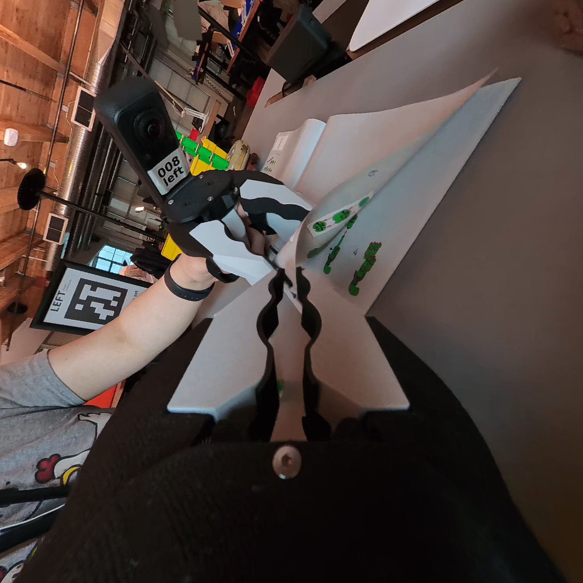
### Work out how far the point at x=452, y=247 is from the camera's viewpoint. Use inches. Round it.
approximately 5 inches

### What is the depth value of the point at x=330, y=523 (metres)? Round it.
approximately 0.04 metres

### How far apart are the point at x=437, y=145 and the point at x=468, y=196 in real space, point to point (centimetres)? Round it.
approximately 5 centimetres

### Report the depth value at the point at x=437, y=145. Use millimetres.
approximately 147 millimetres

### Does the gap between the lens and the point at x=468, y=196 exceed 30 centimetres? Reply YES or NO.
NO

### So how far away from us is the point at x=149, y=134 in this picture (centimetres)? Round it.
approximately 18 centimetres

